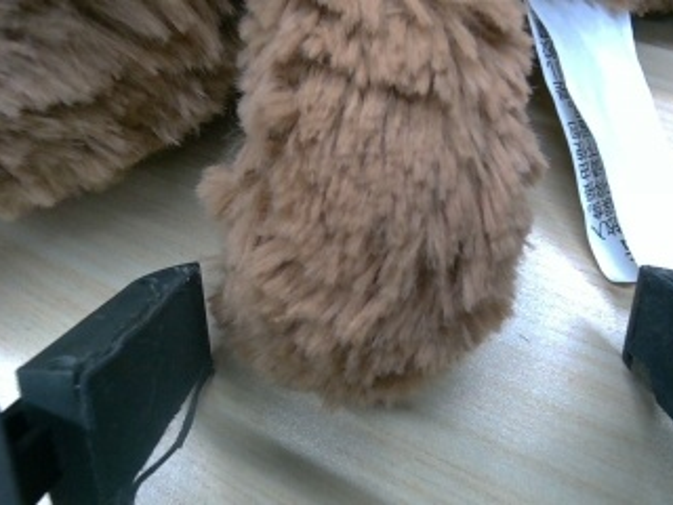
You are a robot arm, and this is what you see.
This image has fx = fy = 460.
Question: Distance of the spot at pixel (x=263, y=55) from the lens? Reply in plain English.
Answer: The spot at pixel (x=263, y=55) appears at a camera distance of 0.080m.

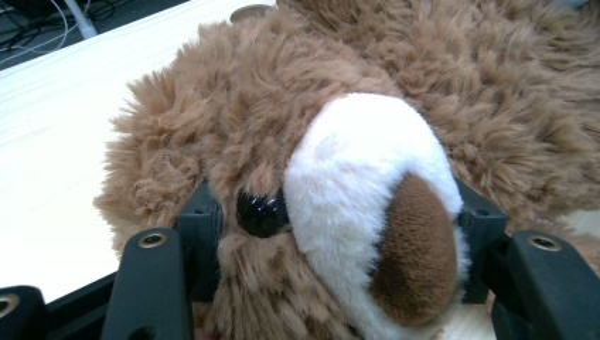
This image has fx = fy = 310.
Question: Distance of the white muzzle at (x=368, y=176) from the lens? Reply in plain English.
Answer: The white muzzle at (x=368, y=176) appears at a camera distance of 0.074m.

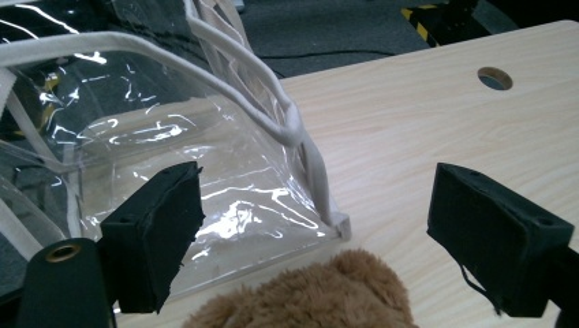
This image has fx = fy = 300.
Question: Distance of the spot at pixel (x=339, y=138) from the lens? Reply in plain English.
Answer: The spot at pixel (x=339, y=138) appears at a camera distance of 0.360m.

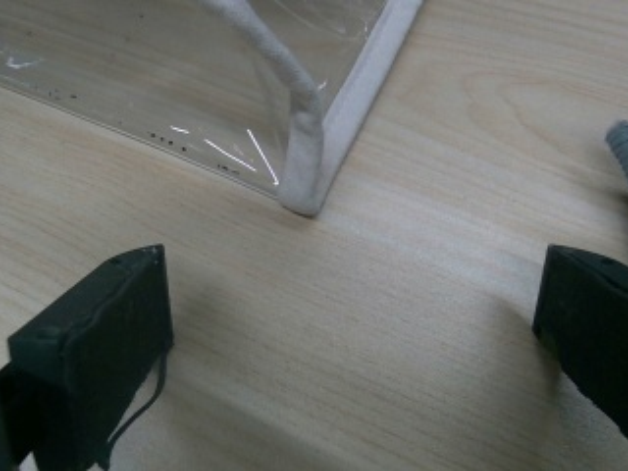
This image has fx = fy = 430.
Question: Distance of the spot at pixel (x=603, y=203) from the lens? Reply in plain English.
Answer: The spot at pixel (x=603, y=203) appears at a camera distance of 0.118m.

